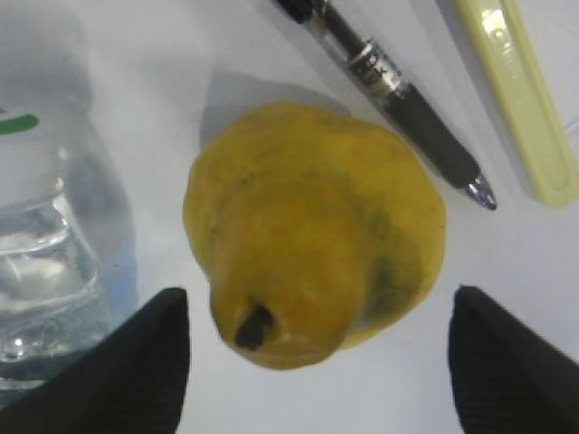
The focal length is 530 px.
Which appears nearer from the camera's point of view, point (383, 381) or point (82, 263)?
point (82, 263)

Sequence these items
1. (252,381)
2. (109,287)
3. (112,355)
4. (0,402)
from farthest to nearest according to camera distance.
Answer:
(252,381), (109,287), (0,402), (112,355)

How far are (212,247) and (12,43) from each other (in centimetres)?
9.2

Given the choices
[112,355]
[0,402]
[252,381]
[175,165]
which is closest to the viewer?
[112,355]

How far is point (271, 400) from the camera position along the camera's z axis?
8.81 inches

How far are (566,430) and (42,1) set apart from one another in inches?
6.31

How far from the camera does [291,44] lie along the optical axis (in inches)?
6.22

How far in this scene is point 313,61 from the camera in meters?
0.161

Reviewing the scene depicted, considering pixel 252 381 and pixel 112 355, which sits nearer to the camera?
pixel 112 355

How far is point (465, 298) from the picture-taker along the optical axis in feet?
0.365

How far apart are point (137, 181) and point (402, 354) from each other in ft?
0.402

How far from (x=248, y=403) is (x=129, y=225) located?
0.300 feet

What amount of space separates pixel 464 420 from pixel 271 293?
0.050 m

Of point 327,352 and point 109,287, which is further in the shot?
point 109,287

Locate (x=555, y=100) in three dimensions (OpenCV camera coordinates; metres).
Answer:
(0.086, -0.038, 0.168)

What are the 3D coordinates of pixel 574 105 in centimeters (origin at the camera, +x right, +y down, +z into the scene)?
(9.3, -3.7, 16.9)

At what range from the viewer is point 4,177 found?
0.133m

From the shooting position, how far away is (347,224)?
0.379 ft

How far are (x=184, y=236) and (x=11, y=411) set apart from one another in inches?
4.48

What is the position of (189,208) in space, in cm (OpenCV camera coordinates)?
(-2.7, -0.2, 14.4)

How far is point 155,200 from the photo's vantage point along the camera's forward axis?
18.1 centimetres

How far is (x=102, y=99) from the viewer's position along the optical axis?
0.164 meters

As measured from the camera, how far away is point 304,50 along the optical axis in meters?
0.159
